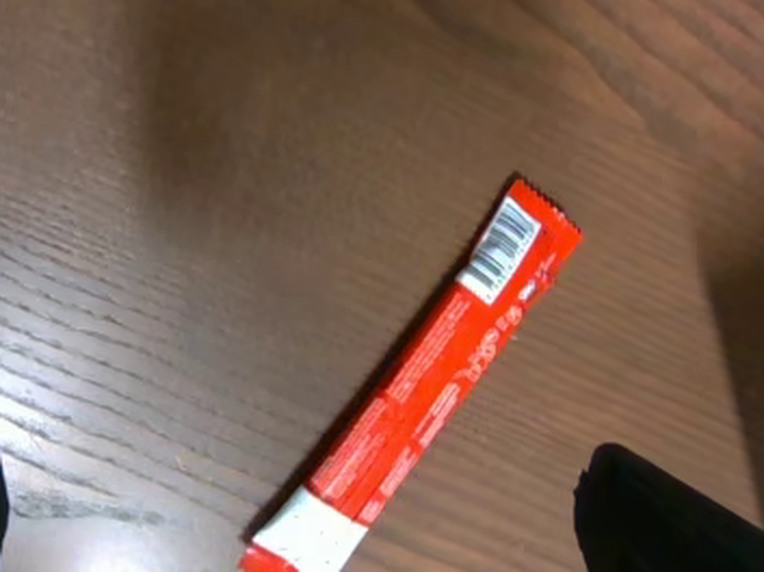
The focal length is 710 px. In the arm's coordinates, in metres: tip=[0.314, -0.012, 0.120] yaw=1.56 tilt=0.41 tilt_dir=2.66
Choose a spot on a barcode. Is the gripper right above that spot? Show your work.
Barcode: pixel (514, 230)
Where the gripper would land: (203, 301)
Offset right in the picture ≈ 0.100 m
Offset up in the picture ≈ 0.023 m
Picture right, in the arm's axes = (cos(yaw), sin(yaw)) = (cos(1.56), sin(1.56)) = (0.011, 1.000)
Picture up, in the arm's axes = (-sin(yaw), cos(yaw)) = (-1.000, 0.011)
Move = offset right * picture right + offset up * picture up = 0.100 * (0.011, 1.000) + 0.023 * (-1.000, 0.011) = (-0.022, 0.100) m
Target = tip + move = (0.314, -0.012) + (-0.022, 0.100) = (0.292, 0.088) m
Distance to move = sqrt((-0.022)^2 + 0.100^2) = 0.102 m
Lined up (within 0.02 m)? 0.102 >= 0.02, so no
